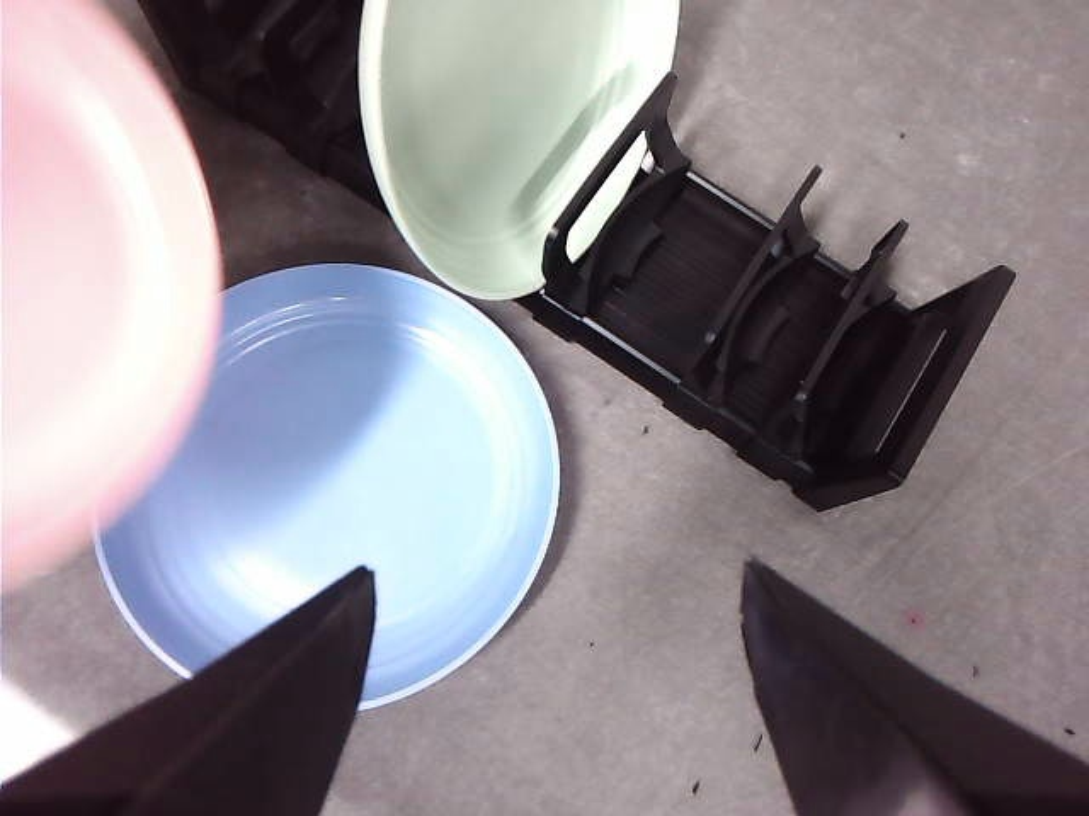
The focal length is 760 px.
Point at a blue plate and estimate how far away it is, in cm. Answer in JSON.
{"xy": [341, 459], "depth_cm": 36.4}
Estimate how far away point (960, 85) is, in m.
0.47
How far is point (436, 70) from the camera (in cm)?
29.2
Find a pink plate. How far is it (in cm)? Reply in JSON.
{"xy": [85, 289], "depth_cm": 25.0}
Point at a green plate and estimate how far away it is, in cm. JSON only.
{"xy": [504, 130], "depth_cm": 34.8}
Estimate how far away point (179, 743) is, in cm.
7.4
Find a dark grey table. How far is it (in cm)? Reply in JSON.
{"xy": [953, 172], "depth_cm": 45.0}
